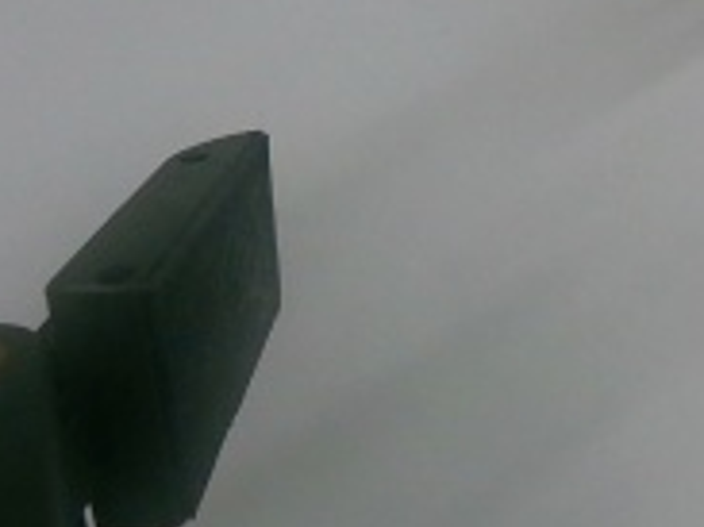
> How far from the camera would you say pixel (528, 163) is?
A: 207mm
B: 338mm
A: 207mm
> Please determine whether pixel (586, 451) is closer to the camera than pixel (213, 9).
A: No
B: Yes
B: Yes
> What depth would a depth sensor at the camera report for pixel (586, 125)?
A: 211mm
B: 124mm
A: 211mm
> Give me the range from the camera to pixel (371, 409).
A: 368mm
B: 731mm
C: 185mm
C: 185mm
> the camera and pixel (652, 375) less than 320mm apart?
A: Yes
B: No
A: Yes
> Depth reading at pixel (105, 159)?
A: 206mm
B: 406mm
A: 206mm
